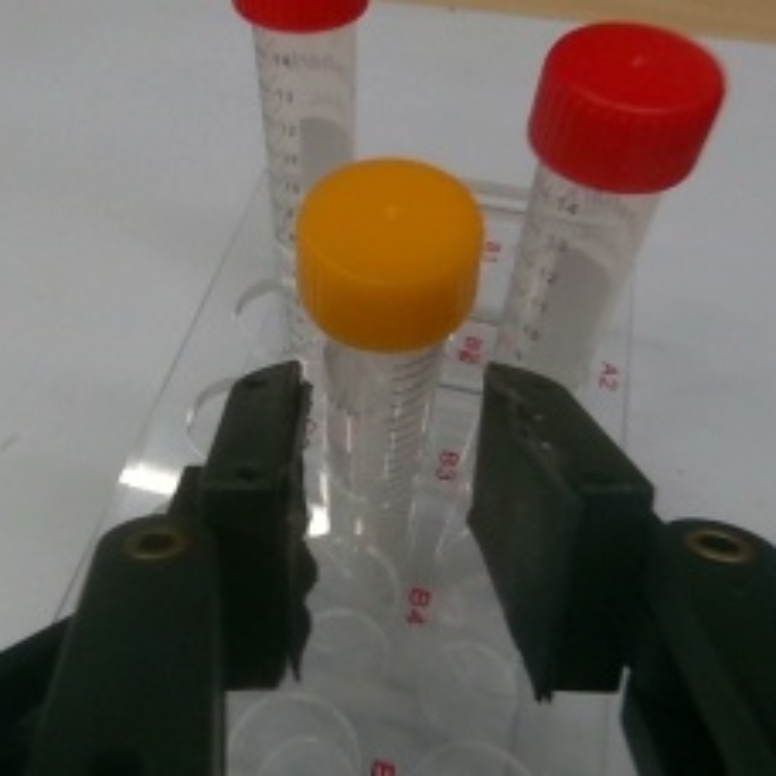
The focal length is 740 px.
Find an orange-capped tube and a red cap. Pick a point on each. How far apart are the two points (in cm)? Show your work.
Orange-capped tube: pixel (386, 226), depth ≈ 7.9 cm
Red cap: pixel (634, 83), depth ≈ 8.2 cm
Difference across the image ≈ 3.3 cm
Depth difference = 8.2 - 7.9 = 0.3 cm
Total distance = √(difference across the image² + depth difference²) = √(3.3² + 0.3²) = 3.3 cm
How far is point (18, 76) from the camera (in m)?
0.30
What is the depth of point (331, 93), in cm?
12.0
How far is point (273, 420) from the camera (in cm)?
8.9
